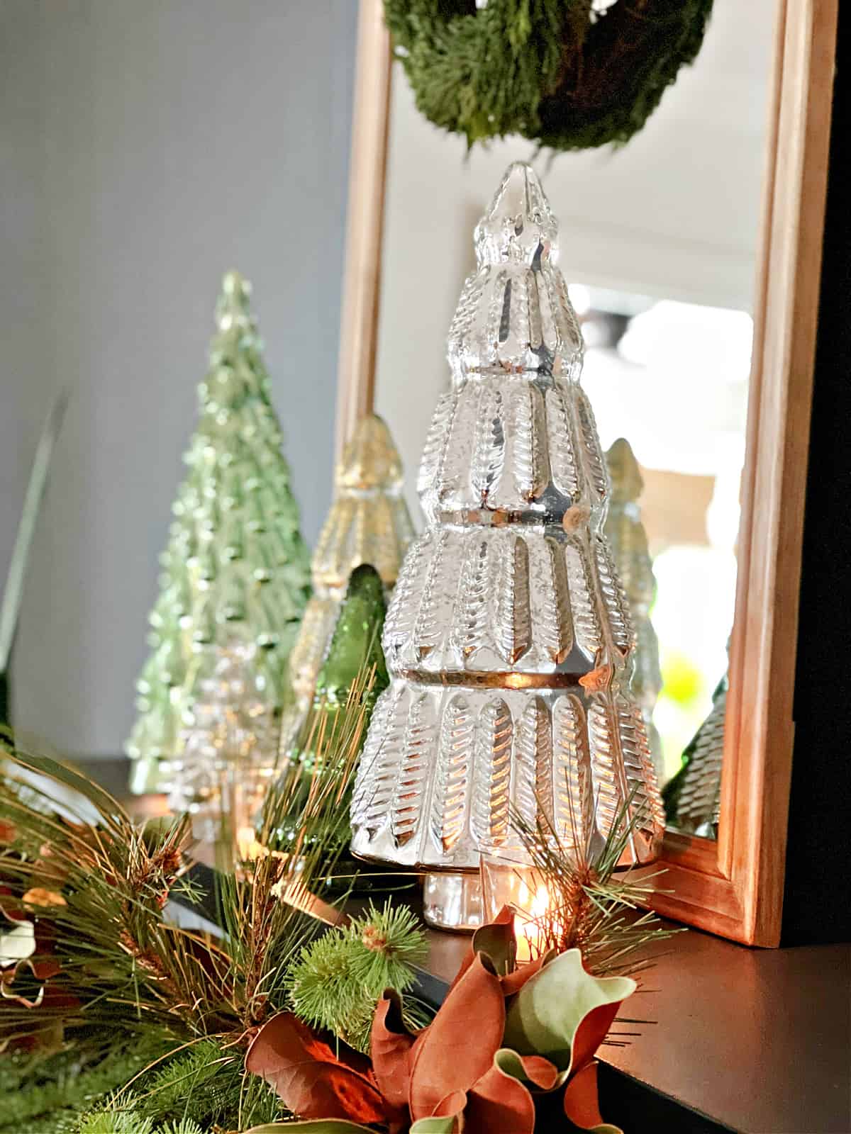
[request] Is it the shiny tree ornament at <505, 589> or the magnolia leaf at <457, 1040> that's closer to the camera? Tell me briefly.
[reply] The magnolia leaf, it seems.
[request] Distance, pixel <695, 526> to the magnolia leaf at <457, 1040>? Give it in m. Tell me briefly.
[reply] About 0.321 m, straight-line.
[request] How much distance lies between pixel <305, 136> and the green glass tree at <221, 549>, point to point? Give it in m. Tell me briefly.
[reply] My estimate is 0.475 m.
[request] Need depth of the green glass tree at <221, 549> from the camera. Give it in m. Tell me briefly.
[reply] Somewhere near 1.182 m.
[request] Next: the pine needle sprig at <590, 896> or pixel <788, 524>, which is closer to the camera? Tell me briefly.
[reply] The pine needle sprig at <590, 896> is closer.
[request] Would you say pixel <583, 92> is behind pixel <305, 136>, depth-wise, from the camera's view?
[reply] no
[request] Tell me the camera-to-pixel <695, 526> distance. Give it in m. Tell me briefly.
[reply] 0.859 m.
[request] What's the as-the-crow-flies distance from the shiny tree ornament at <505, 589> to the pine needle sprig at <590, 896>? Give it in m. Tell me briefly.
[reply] It's about 0.164 m.
